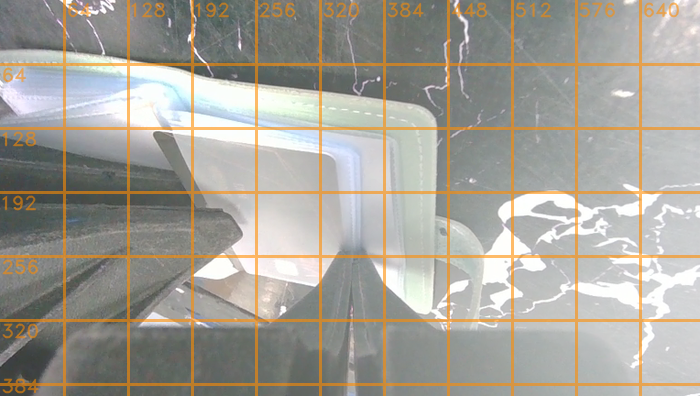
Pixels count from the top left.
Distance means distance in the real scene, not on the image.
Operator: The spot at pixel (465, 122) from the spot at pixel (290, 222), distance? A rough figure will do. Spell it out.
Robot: Seven centimetres
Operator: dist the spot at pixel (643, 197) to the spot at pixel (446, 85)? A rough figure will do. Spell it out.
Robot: Five centimetres
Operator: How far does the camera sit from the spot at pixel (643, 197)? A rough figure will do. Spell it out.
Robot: Nine centimetres
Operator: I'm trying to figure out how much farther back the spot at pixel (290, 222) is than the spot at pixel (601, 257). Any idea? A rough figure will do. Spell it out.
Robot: Three centimetres
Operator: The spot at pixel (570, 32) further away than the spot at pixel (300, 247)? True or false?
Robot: False
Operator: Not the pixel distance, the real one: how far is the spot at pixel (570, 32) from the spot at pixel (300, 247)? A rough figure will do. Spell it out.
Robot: Eleven centimetres
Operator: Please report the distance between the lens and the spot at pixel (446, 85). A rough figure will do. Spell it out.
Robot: Nine centimetres
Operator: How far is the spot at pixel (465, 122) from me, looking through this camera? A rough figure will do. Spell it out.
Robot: Nine centimetres
